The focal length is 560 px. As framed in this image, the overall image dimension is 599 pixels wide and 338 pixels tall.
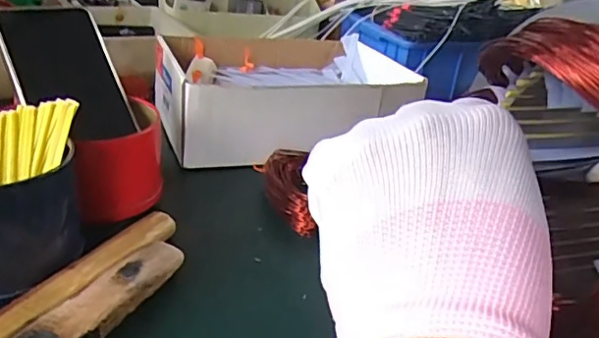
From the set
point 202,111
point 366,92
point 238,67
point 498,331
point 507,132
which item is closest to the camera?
point 498,331

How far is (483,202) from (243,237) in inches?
10.31

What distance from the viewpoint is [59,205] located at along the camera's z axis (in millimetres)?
326

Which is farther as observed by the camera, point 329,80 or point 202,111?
point 329,80

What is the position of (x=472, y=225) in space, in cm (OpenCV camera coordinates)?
(5.6, 1.8, 18.3)

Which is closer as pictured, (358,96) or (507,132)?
(507,132)

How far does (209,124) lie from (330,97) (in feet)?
0.364

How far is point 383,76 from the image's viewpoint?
2.071ft

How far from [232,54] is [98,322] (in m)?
0.417

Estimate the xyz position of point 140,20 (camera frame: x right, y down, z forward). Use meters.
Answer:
(-0.226, -0.212, 0.804)

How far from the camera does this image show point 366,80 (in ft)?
2.168

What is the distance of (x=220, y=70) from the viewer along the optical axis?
0.627 meters

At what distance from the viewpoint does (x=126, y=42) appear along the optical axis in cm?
64.1

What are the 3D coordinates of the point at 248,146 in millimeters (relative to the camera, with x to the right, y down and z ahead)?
(-45, -20, 505)

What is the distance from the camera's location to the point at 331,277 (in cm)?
20.9

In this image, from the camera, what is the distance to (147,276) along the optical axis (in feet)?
1.091

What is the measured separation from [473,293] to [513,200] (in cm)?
3.6

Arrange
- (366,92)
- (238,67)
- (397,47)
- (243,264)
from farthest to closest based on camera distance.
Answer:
(397,47)
(238,67)
(366,92)
(243,264)

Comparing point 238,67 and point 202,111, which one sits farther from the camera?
point 238,67

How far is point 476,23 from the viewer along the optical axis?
716mm

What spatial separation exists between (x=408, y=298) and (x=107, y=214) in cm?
27.9

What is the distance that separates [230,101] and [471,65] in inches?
16.61

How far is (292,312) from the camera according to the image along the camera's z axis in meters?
0.348
